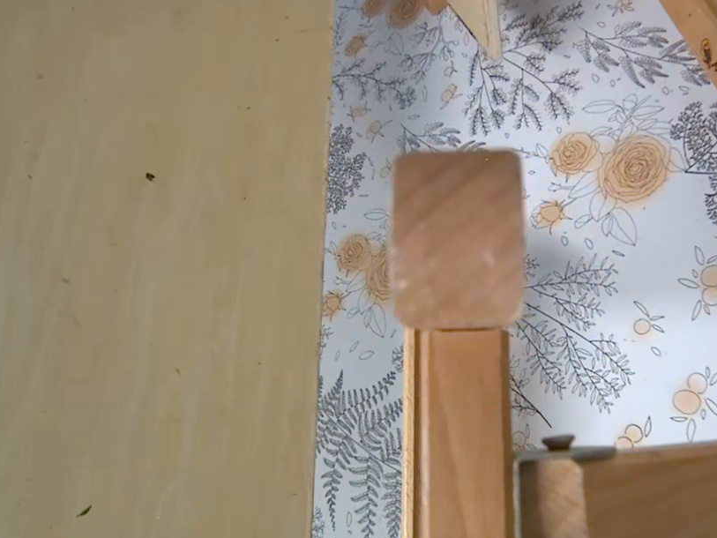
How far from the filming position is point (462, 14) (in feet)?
1.220

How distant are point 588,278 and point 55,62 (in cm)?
27.6

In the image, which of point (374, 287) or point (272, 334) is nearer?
point (272, 334)

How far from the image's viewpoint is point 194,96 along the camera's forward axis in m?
0.325

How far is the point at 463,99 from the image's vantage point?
1.379ft

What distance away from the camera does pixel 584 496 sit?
80 millimetres

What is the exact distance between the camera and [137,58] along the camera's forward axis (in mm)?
319

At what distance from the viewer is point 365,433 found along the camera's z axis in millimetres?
376

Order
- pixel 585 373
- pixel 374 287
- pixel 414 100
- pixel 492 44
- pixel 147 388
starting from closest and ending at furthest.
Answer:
1. pixel 147 388
2. pixel 585 373
3. pixel 492 44
4. pixel 374 287
5. pixel 414 100

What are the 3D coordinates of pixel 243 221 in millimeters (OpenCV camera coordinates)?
(-53, -21, 313)

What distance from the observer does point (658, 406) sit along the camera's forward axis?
0.266 meters

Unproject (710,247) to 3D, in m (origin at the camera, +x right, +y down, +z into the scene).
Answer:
(0.180, -0.011, 0.276)

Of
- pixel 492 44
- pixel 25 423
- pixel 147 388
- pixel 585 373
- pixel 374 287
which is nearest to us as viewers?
pixel 25 423

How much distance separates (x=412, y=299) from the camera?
8.1cm

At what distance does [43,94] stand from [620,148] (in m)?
0.288

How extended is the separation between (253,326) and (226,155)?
8.4 cm

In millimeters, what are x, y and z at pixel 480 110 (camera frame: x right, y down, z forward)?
(87, -101, 408)

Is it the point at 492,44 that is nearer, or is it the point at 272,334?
the point at 272,334

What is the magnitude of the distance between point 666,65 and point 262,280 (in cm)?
25.4

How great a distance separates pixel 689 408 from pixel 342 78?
0.375 metres

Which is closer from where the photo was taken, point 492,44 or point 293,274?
point 293,274

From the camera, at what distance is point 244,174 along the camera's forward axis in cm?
32.3

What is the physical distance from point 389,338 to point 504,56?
7.84 inches
